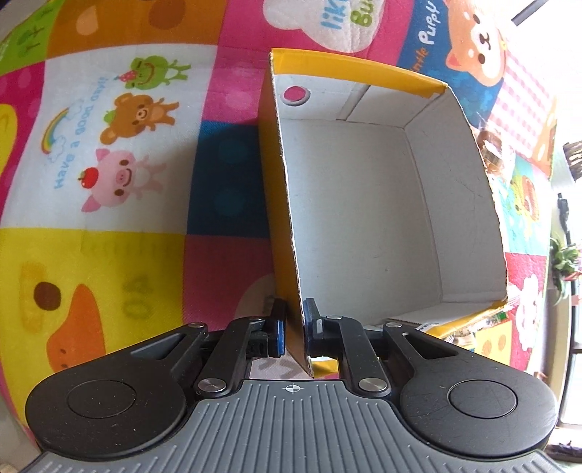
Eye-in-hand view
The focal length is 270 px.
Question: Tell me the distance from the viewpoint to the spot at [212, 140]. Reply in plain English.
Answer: The camera's distance to the spot at [212, 140] comes out to 7.9 inches.

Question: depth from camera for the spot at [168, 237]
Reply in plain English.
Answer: In this image, the depth of the spot at [168, 237] is roughly 7.0 inches.

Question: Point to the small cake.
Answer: I can't answer that: there isn't a small cake in the photo.

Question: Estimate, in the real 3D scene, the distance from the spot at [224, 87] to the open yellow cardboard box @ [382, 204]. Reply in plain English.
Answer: The segment joining the spot at [224, 87] and the open yellow cardboard box @ [382, 204] has a length of 6.7 inches.

